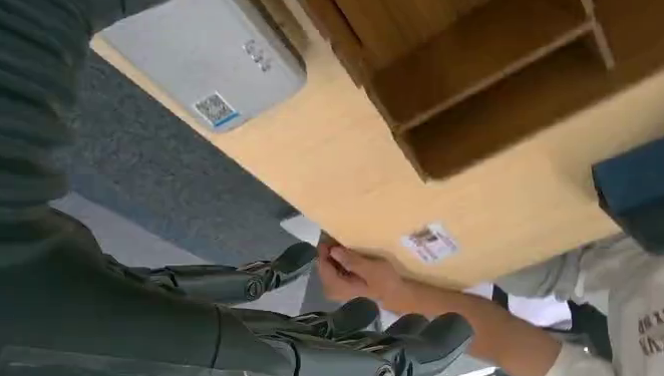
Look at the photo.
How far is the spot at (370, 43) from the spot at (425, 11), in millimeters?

Straight line: 35 mm.

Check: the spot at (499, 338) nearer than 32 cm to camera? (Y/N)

N.

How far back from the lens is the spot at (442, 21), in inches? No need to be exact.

10 in or so.

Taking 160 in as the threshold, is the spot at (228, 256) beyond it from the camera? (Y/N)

N.

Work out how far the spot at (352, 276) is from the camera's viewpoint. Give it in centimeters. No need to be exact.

The depth is 55 cm.

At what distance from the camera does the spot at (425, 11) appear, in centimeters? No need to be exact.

Around 25 cm.

